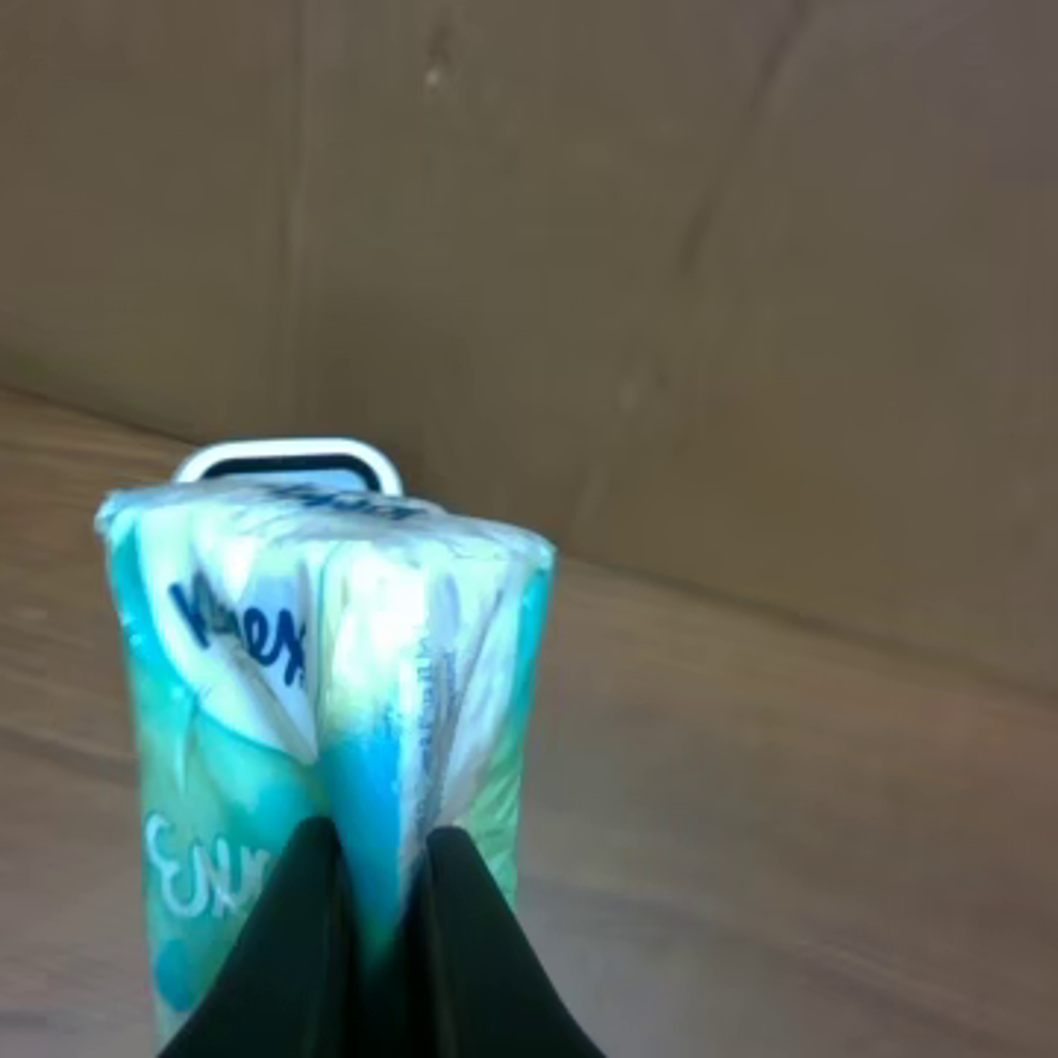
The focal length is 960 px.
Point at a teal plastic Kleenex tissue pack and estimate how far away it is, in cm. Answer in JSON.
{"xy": [336, 612], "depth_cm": 8.8}
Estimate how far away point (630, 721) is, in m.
0.423
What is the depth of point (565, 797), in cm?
39.8
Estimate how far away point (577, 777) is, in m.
0.404
